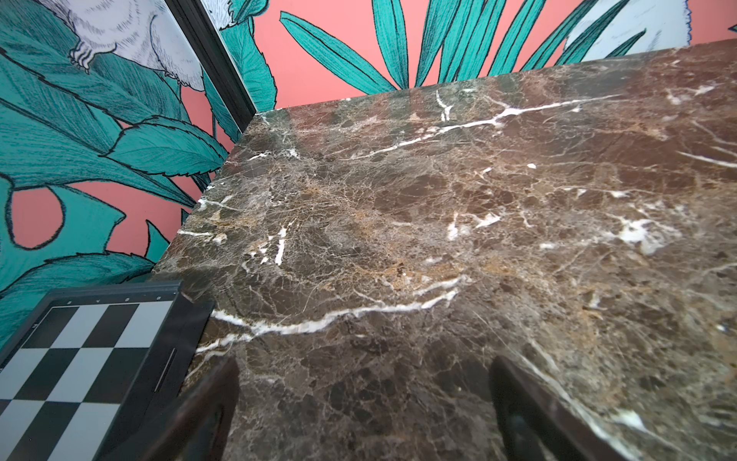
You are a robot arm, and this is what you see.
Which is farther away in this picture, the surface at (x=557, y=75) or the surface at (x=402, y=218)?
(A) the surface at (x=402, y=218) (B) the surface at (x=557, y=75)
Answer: (B) the surface at (x=557, y=75)
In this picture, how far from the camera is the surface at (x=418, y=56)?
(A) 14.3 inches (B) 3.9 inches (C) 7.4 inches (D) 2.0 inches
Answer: (A) 14.3 inches
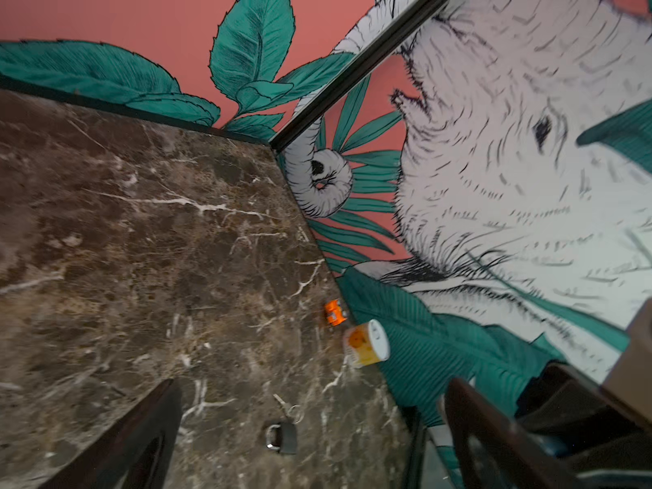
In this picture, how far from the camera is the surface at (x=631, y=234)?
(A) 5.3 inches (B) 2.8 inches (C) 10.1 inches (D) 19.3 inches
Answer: (D) 19.3 inches
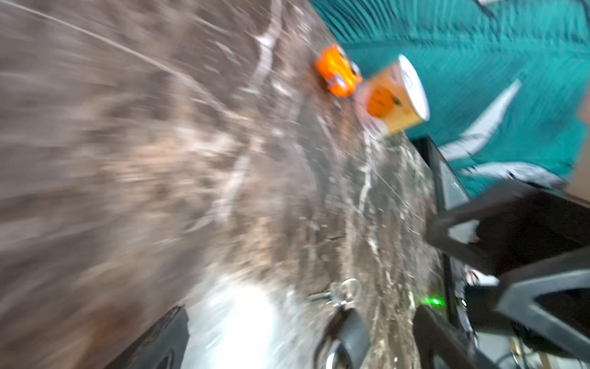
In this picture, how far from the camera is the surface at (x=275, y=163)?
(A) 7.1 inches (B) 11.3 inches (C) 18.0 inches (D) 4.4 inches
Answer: (A) 7.1 inches
